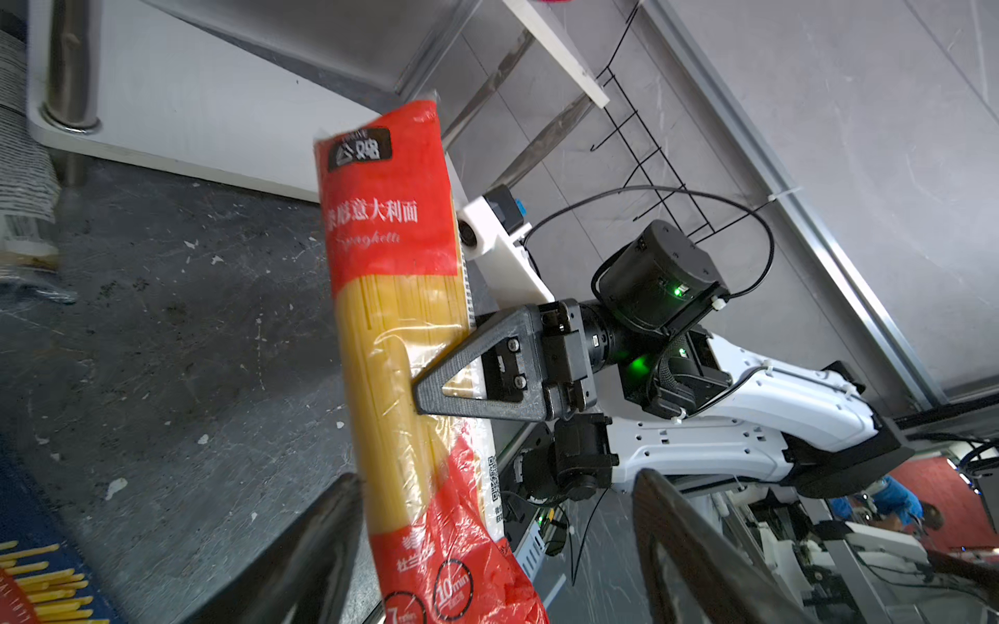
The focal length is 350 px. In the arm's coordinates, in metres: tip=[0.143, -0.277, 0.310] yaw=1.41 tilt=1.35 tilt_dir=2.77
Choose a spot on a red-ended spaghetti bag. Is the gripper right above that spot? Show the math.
Red-ended spaghetti bag: pixel (399, 302)
Spot straight below the gripper: (206, 614)
Gap right in the image ~ -0.019 m, after correcting for the viewing angle (in raw pixels, the point is right of the landing spot)
Gap up in the image ~ 0.095 m
Image right, in the arm's axes = (cos(yaw), sin(yaw)) = (cos(1.41), sin(1.41)) = (0.160, 0.987)
Image up, in the arm's axes = (-sin(yaw), cos(yaw)) = (-0.987, 0.160)
Move = gap right * image right + gap up * image up = -0.019 * (0.160, 0.987) + 0.095 * (-0.987, 0.160) = (-0.097, -0.004) m
Goal = tip + move = (0.143, -0.277) + (-0.097, -0.004) = (0.046, -0.281) m
Distance to move = sqrt((-0.097)**2 + (-0.004)**2) = 0.097 m
Lined up (within 0.02 m)? 0.097 >= 0.02, so no
